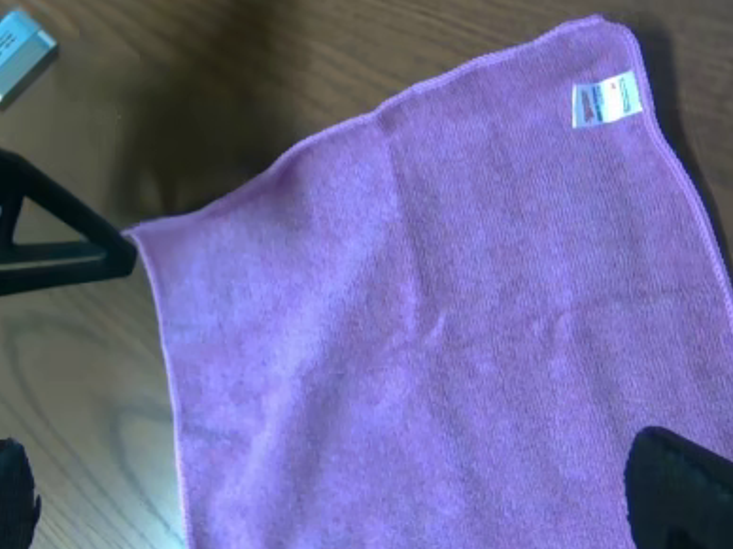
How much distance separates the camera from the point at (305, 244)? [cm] 36.1 cm
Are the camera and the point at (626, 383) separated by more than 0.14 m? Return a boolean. true
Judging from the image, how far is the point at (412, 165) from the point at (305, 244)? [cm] 7.7 cm
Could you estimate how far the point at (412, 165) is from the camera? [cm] 34.9 cm
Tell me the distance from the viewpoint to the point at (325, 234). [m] 0.358 m
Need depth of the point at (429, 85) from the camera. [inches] 13.9 in
